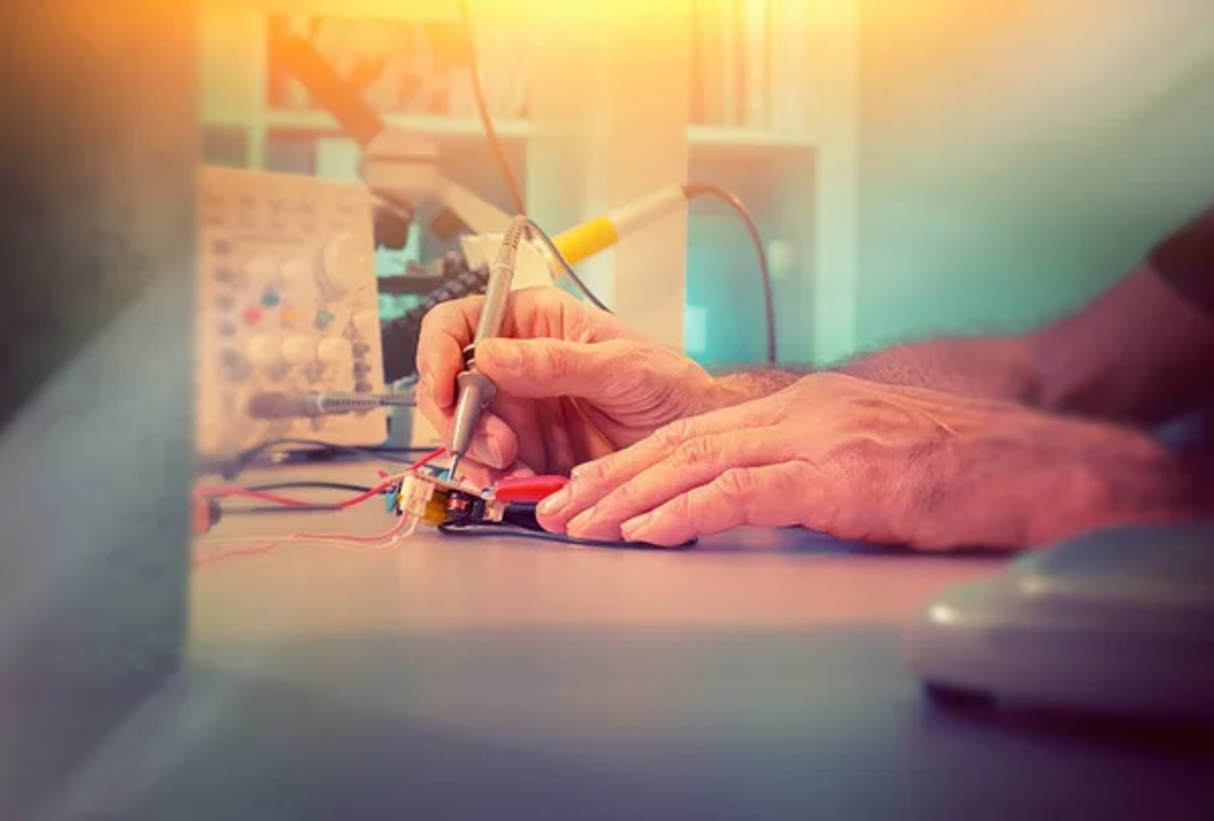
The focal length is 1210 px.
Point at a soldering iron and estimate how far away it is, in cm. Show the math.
Position in the image: (484, 330)
Endpoints: (450, 480), (516, 217)
Size in pixels = √((516 − 450)² + (480 − 217)²) = 271 px
Real size ≈ 14.5 cm
Depth = focal length × real size / size in pixels = 1210 × 14.5 / 271 = 64.7 cm
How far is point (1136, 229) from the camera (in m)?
0.589
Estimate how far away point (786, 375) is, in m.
0.639
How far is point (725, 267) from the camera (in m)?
0.656
